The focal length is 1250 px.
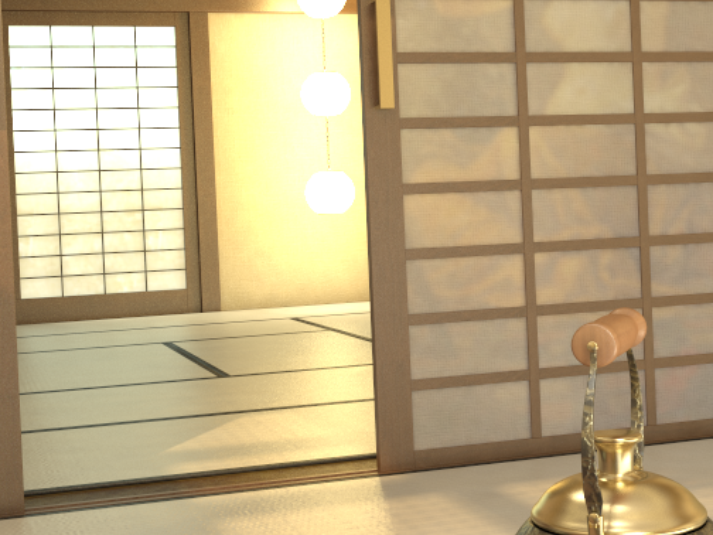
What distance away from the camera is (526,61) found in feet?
11.6

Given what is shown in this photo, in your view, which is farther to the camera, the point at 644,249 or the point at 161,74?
the point at 161,74

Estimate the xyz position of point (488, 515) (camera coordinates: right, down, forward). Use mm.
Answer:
(305, 571, 2906)

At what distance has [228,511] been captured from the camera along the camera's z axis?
307 cm

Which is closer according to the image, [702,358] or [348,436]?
[702,358]

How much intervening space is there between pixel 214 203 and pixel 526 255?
598 centimetres

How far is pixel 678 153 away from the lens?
370 centimetres

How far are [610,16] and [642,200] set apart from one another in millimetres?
545

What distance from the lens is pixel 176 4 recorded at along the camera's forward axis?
30.1ft

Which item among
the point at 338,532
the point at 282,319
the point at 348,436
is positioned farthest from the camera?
the point at 282,319

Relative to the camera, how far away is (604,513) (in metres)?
0.87

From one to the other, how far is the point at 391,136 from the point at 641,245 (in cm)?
83

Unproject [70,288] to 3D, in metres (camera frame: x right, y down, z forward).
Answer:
(-2.06, 0.15, 9.09)

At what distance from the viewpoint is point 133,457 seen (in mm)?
3800

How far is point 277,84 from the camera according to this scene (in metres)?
9.48

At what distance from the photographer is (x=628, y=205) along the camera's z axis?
3656mm

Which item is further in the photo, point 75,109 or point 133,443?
point 75,109

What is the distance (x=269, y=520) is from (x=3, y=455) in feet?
2.32

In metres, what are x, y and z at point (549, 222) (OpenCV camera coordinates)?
(0.55, -0.13, 3.58)

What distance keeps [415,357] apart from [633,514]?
2608mm

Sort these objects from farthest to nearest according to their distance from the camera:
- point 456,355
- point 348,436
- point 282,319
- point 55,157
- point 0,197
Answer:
point 55,157 → point 282,319 → point 348,436 → point 456,355 → point 0,197

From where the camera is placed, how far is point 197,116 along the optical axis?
9257mm

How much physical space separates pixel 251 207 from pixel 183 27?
142cm
